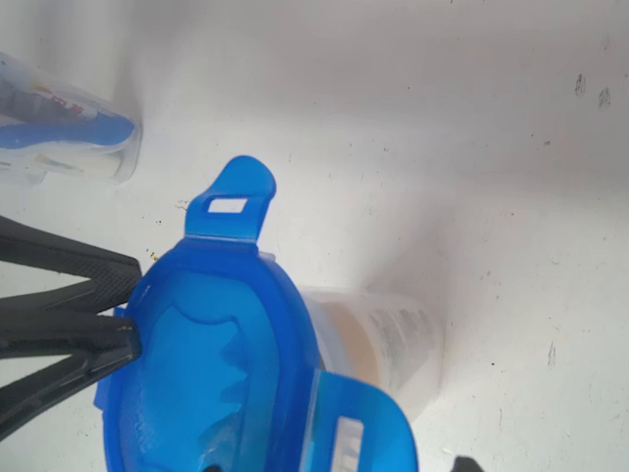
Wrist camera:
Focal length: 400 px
viewer distance to the lid at (207, 379) = 12 cm
estimated 3D distance, pixel (210, 44) to the blue toothbrush at (59, 136) = 14 cm
camera range to the blue toothbrush at (59, 136) = 31 cm
